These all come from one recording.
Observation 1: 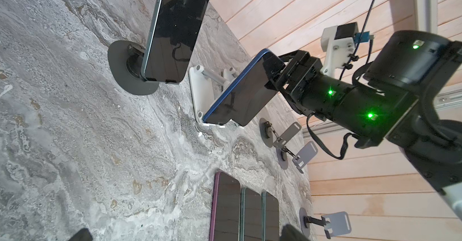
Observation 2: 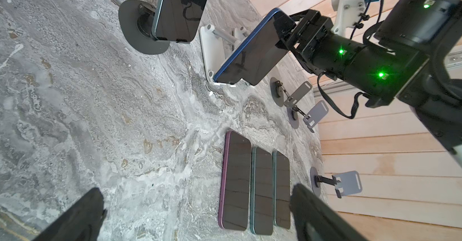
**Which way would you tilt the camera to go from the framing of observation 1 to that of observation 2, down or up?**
down

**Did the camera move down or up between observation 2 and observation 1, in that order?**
up

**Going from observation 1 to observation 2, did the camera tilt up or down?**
down

